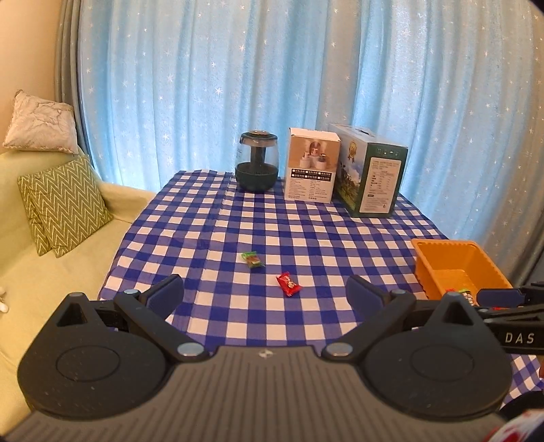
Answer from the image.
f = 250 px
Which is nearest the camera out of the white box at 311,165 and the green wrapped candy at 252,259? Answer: the green wrapped candy
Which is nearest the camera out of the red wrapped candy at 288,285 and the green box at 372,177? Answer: the red wrapped candy
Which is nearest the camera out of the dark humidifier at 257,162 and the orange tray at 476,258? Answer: the orange tray
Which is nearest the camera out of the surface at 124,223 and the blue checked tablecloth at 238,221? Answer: the blue checked tablecloth at 238,221
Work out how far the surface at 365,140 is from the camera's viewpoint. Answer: 57.5 centimetres
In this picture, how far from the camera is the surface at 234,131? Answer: 97.4 centimetres
